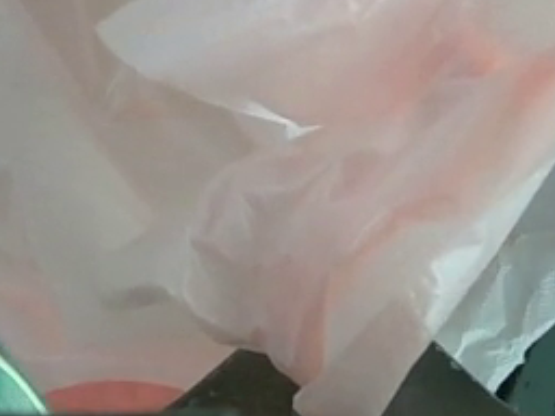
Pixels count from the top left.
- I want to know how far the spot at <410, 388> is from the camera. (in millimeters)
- 86 millimeters
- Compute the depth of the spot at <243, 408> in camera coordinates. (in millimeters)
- 82 millimeters
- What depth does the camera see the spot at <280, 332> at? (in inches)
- 3.9 inches
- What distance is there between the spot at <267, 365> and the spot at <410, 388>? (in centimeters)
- 1.7 centimeters
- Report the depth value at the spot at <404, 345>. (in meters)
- 0.095 meters
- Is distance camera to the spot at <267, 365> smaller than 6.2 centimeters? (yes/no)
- No
